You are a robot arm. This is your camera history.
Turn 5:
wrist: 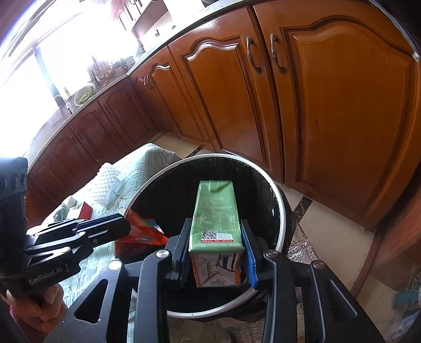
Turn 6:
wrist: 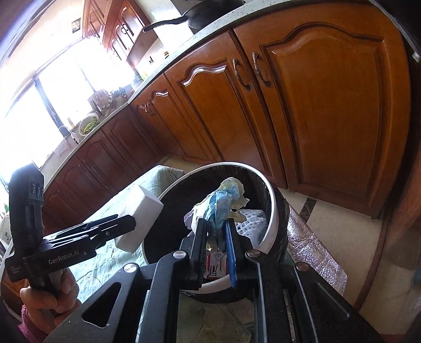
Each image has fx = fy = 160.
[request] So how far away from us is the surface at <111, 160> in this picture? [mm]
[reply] 1352 millimeters
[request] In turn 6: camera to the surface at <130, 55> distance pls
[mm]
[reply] 1183 millimeters
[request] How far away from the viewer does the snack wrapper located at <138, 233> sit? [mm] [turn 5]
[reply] 140 millimeters
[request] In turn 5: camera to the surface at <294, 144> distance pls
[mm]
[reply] 479 millimeters
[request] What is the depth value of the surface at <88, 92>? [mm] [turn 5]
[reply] 1168 millimeters
